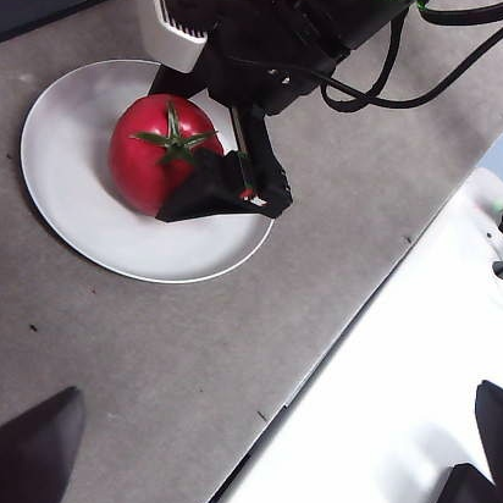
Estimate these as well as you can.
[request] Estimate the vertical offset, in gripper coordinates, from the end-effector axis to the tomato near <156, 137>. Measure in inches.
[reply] Move the gripper 1.0in up.
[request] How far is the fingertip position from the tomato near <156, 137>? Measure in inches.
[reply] Looks like 10.5in.
